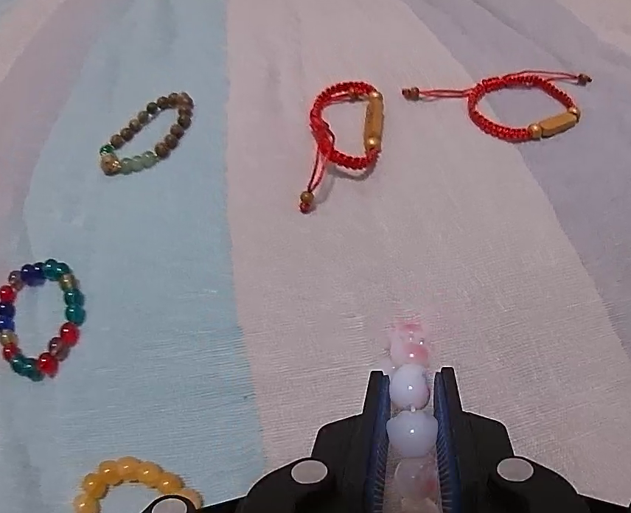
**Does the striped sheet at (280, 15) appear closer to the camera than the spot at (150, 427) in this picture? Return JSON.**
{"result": false}

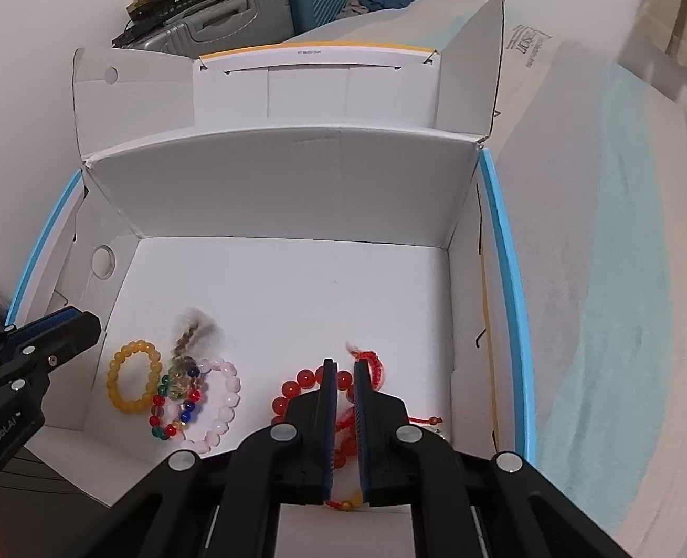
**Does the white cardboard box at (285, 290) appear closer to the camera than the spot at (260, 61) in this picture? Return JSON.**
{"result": true}

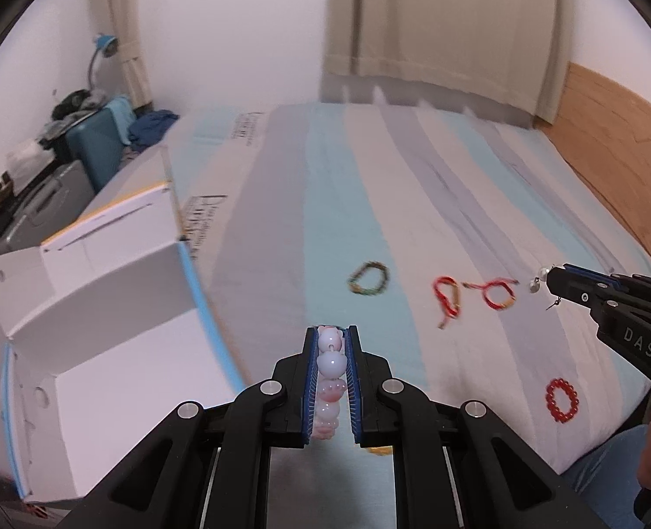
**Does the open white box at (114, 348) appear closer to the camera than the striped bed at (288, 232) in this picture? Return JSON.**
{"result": true}

